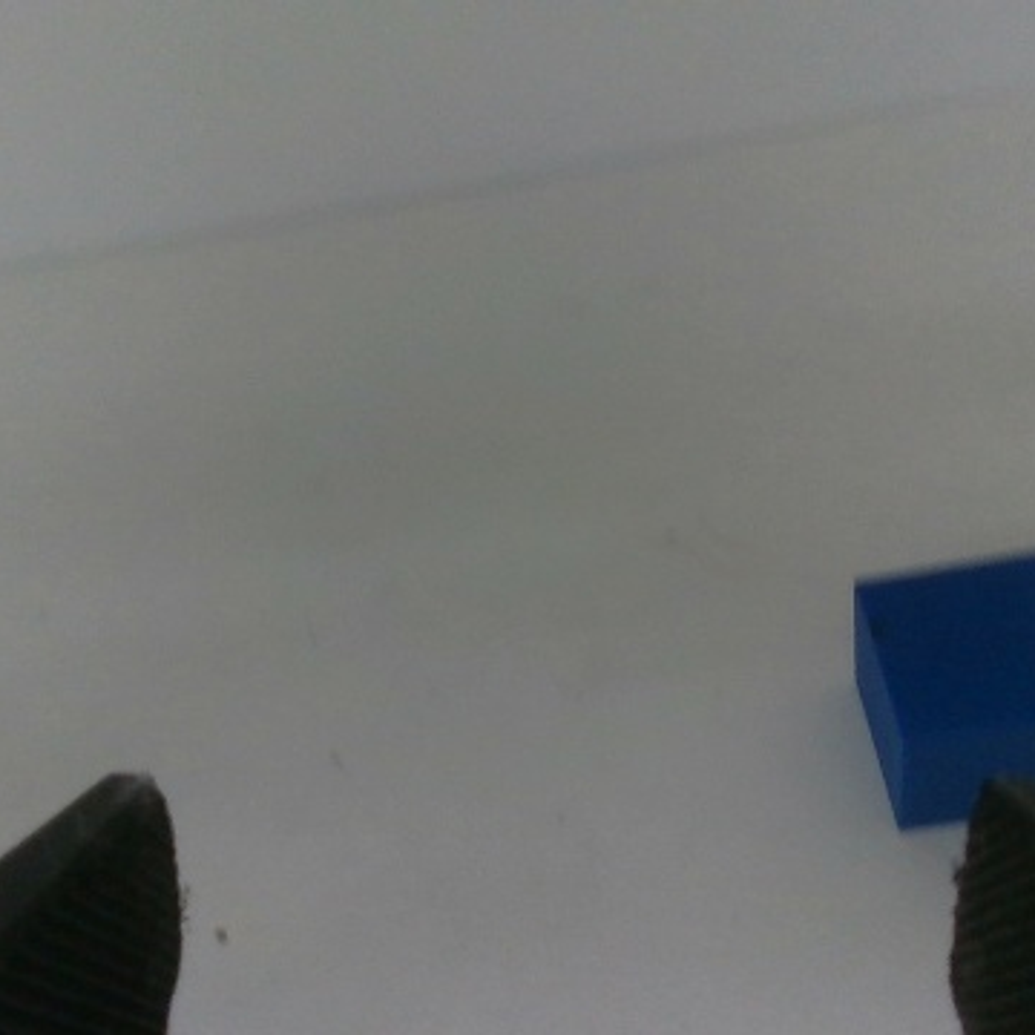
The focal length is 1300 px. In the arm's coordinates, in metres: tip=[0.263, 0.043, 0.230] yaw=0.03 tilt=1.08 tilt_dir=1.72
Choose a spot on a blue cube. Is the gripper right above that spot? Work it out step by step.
Blue cube: at (978, 685)
Going straight down, the gripper lands: below the picture
Error right in the picture ≈ 0.075 m
Error up in the picture ≈ 0.125 m
Picture right, in the arm's axes = (cos(yaw), sin(yaw)) = (cos(0.03), sin(0.03)) = (1.000, 0.030)
Picture up, in the arm's axes = (-sin(yaw), cos(yaw)) = (-0.030, 1.000)
Move = error right × picture right + error up × picture up = 0.075 × (1.000, 0.030) + 0.125 × (-0.030, 1.000) = (0.071, 0.127) m
Goal = tip + move = (0.263, 0.043) + (0.071, 0.127) = (0.334, 0.170) m
Distance to move = √(0.071² + 0.127²) = 0.145 m
Lined up (within 0.02 m)? 0.145 ≥ 0.02, so no
